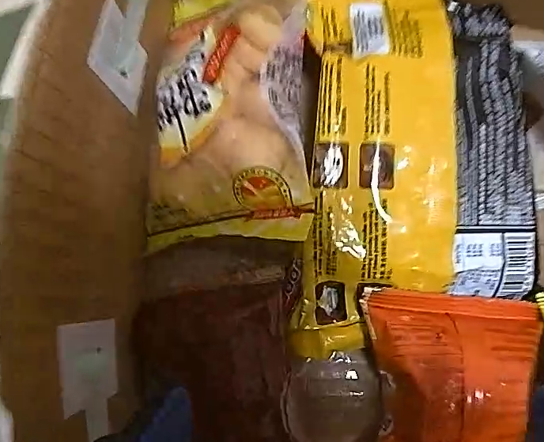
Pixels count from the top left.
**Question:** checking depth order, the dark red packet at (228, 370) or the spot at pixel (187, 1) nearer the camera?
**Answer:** The dark red packet at (228, 370)

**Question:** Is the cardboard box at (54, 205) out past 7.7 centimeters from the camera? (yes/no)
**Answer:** Yes

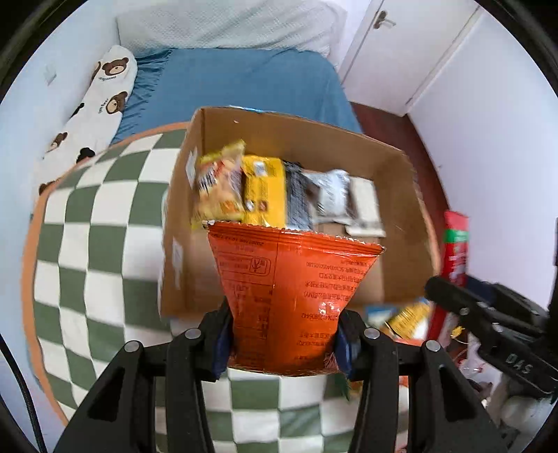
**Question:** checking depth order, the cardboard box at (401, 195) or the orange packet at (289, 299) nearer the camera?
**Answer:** The orange packet

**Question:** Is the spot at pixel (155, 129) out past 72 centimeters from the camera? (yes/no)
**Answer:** No

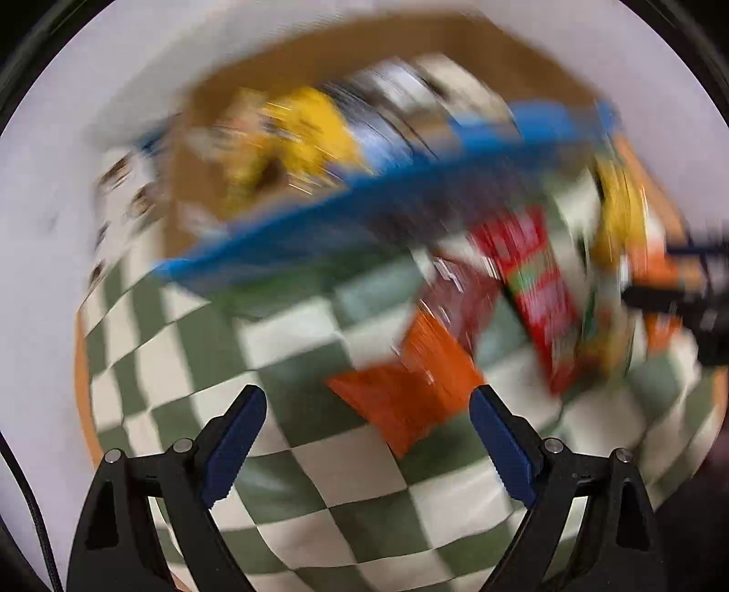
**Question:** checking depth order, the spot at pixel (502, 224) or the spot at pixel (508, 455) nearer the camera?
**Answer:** The spot at pixel (508, 455)

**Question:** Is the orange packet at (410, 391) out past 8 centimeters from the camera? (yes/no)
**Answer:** Yes

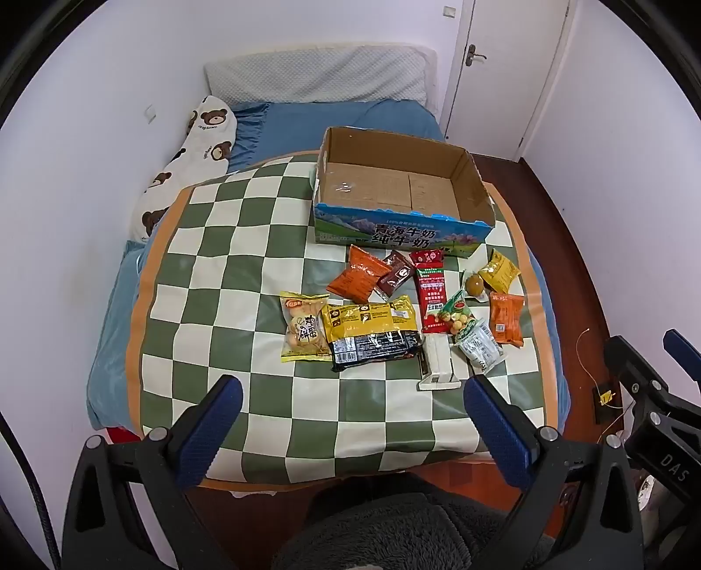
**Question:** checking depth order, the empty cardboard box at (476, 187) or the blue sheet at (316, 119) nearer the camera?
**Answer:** The empty cardboard box

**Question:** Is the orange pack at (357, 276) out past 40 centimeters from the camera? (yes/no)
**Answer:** Yes

